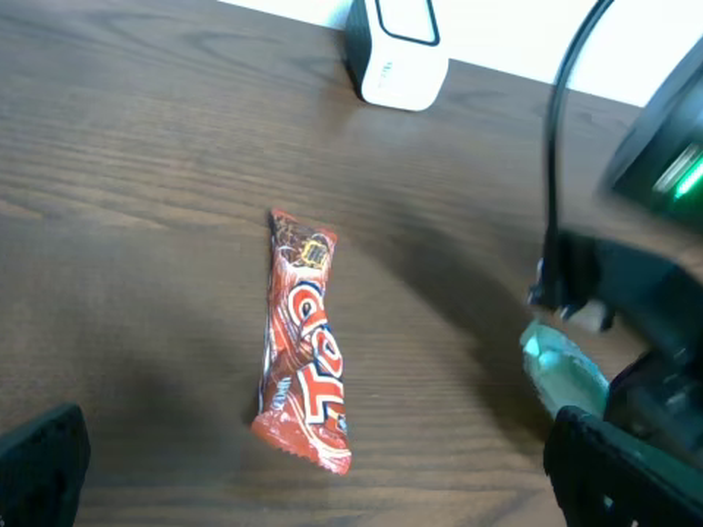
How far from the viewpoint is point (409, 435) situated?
0.283m

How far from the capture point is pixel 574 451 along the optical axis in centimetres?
8.9

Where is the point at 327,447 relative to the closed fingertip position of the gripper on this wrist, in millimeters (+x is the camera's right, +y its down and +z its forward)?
(-4, 56, 136)

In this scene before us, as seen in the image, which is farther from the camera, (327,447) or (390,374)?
(390,374)

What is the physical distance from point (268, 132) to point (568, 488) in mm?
372

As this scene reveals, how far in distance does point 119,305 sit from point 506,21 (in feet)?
1.985

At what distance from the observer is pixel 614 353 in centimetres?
39.9

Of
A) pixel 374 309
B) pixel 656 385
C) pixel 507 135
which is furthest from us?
pixel 507 135

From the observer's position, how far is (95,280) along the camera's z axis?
26.5 cm

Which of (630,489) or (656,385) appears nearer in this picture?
(630,489)

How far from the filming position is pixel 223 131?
0.389 m

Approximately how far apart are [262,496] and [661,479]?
20.3 centimetres

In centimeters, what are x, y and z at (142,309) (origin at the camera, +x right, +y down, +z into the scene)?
(-12.1, 2.7, 26.6)

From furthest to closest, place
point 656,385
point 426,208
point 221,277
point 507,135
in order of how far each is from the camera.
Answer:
point 507,135 > point 426,208 > point 221,277 > point 656,385

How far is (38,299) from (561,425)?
26.1 cm

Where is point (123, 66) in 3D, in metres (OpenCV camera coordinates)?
(-0.196, -0.169, 0.392)

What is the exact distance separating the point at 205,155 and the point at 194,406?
200 millimetres

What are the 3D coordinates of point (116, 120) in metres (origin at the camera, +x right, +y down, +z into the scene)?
(-0.180, -0.110, 0.350)

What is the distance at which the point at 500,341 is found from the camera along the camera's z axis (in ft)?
1.176

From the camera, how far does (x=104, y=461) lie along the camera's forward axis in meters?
0.213

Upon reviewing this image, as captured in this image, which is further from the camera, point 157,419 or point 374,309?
point 374,309

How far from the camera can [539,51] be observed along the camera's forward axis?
2.242 feet

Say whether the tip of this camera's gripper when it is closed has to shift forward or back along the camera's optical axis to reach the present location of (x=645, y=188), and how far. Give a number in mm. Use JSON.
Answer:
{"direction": "forward", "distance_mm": 52}

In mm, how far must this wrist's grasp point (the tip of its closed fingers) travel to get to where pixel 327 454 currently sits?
148

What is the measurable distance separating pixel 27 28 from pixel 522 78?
613 mm

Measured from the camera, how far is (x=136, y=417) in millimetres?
230

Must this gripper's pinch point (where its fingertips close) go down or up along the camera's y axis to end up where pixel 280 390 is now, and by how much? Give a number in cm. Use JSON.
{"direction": "down", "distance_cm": 2.9}
